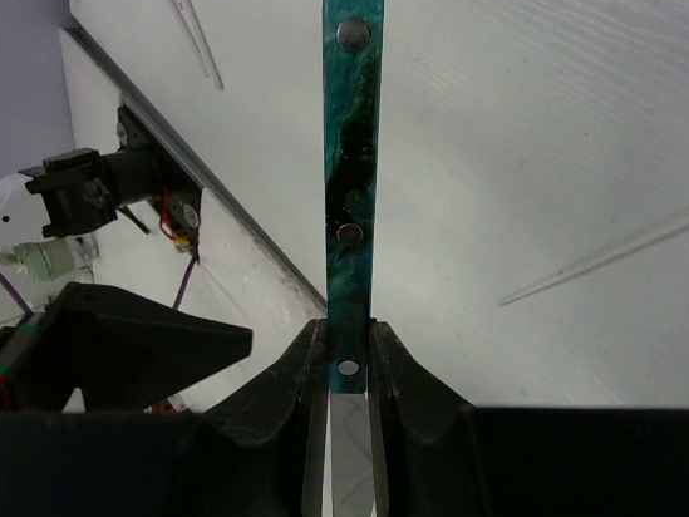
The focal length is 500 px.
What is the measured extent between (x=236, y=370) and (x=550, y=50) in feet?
1.801

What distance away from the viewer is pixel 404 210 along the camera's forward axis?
336mm

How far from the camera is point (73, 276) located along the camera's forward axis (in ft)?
3.598

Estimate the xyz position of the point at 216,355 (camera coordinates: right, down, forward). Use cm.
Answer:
(-5.5, 4.2, 21.4)

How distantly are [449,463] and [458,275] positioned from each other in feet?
0.947

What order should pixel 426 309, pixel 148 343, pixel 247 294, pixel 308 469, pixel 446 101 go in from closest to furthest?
pixel 308 469, pixel 148 343, pixel 446 101, pixel 426 309, pixel 247 294

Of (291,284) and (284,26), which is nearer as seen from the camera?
(284,26)

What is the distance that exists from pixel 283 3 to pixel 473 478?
383mm

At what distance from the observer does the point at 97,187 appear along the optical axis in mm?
534

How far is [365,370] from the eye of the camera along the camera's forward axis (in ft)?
0.475

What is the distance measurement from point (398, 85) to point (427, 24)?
4.0cm

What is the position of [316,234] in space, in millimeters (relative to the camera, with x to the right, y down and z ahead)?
(-23, -21, 420)

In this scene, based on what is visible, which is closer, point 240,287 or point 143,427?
point 143,427

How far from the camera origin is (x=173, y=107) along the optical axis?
0.536m

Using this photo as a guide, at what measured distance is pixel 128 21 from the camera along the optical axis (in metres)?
0.547

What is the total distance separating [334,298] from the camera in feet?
0.433

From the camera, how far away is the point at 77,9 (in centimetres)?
64.5

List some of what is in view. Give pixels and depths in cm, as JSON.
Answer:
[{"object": "teal handle", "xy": [354, 152], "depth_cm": 11.1}]
